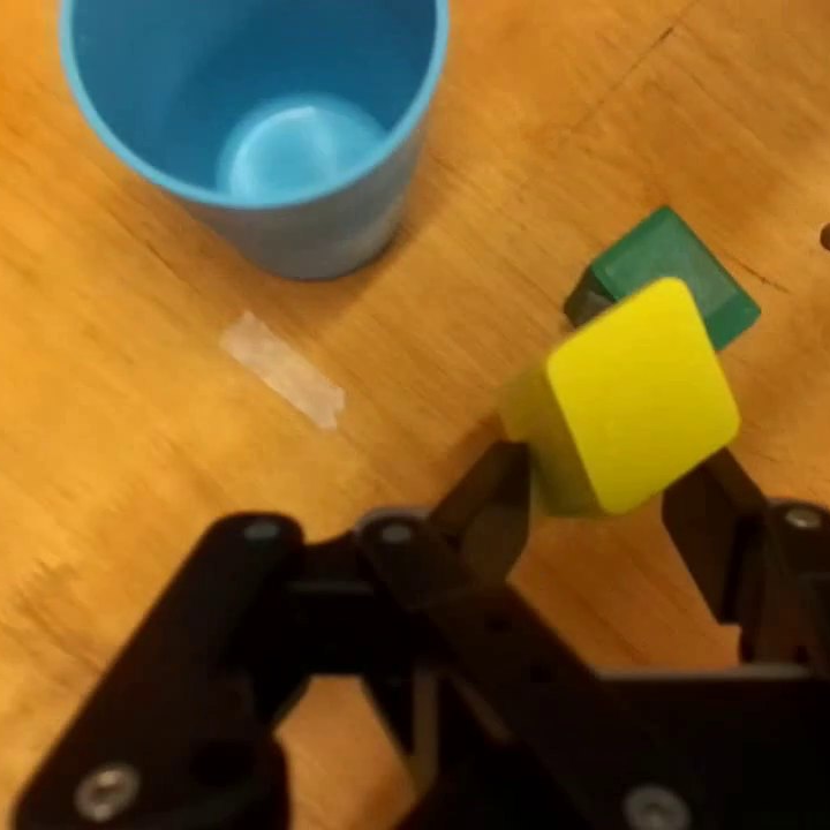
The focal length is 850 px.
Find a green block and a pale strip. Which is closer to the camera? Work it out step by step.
Green block: pixel (666, 256), depth ≈ 21.2 cm
Pale strip: pixel (283, 370), depth ≈ 24.9 cm
Compare the depths: 21.2 < 24.9
Answer: green block
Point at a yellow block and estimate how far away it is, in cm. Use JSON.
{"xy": [643, 398], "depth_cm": 13.7}
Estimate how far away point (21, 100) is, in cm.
25.8
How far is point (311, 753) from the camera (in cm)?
9.9
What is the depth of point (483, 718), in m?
0.084
